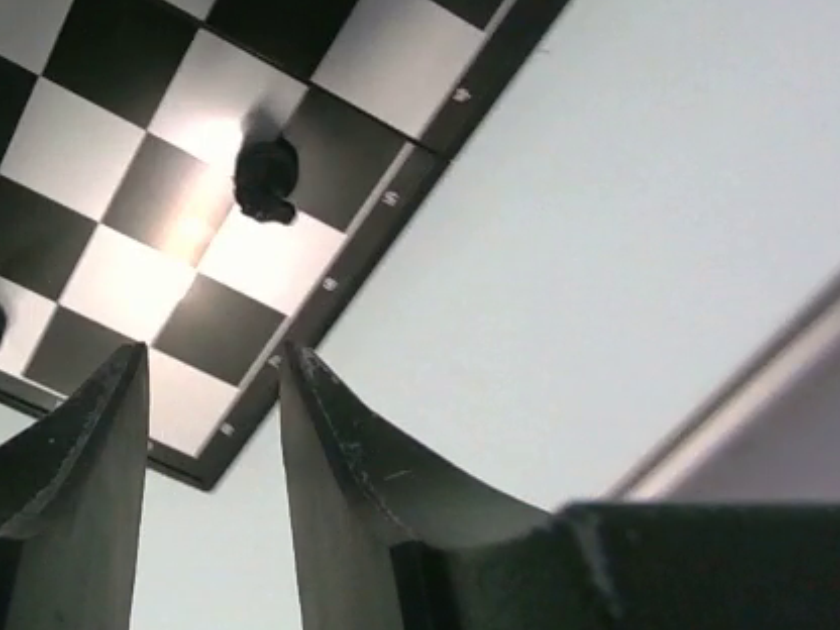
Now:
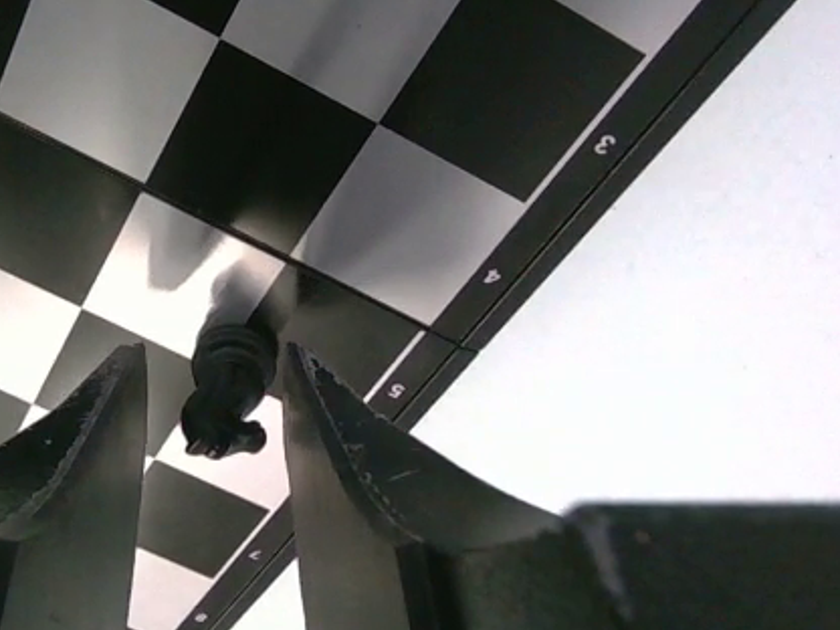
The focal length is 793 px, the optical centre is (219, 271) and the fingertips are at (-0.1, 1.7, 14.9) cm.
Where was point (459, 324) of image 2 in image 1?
[437, 136]
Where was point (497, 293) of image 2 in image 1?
[465, 109]
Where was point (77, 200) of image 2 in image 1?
[149, 38]
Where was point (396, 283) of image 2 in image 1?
[390, 103]
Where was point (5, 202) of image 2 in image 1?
[92, 41]
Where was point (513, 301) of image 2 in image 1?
[477, 115]
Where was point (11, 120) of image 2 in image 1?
out of view
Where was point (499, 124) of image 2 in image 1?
out of view
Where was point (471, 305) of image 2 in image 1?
[446, 120]
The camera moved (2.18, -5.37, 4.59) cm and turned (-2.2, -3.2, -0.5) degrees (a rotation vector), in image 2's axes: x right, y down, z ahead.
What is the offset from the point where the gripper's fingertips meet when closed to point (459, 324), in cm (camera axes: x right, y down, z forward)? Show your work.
In image 1: (437, 136)
Lens distortion: small
Corrected for the turn = (437, 136) rotated by (2.2, 3.2, 0.5) degrees = (489, 104)
Parallax in y = 104 - 324 = -220 px
Pixels from centre = 104 - 271 = -167 px
Depth = (focal length * move down - pixels from centre * move ahead) / parallax = (793 * (-5.37) - (-167) * 4.59) / (-220) = (-4258.41 - (-766.53)) / (-220) = -3491.88 / (-220) = 15.9 cm
Right of the camera = (x - centre x) * depth / focal length = (459 - 219) * 15.9 / 793 = 4.8 cm
Down from the camera = (y - centre y) * depth / focal length = (324 - 271) * 15.9 / 793 = 1.1 cm
Offset = (right, down, depth) - fingertips = (4.8, 1.1, 15.9) - (-0.1, 1.7, 14.9) = (4.9, -0.6, 1.0) cm
Would closing now pinch that exact spot? maybe
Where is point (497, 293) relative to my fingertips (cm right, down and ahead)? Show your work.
In image 1: (465, 109)
Lens distortion: small
Corrected for the turn = (465, 109) rotated by (2.2, 3.2, 0.5) degrees = (518, 76)
Parallax in y = 76 - 293 = -217 px
Pixels from centre = 76 - 271 = -195 px
Depth = (focal length * move down - pixels from centre * move ahead) / parallax = (793 * (-5.37) - (-195) * 4.59) / (-217) = (-4258.41 - (-895.05)) / (-217) = -3363.36 / (-217) = 15.5 cm
Right of the camera = (x - centre x) * depth / focal length = (497 - 219) * 15.5 / 793 = 5.4 cm
Down from the camera = (y - centre y) * depth / focal length = (293 - 271) * 15.5 / 793 = 0.4 cm
Offset = (right, down, depth) - fingertips = (5.4, 0.4, 15.5) - (-0.1, 1.7, 14.9) = (5.5, -1.3, 0.6) cm
Would closing now pinch that exact spot? no
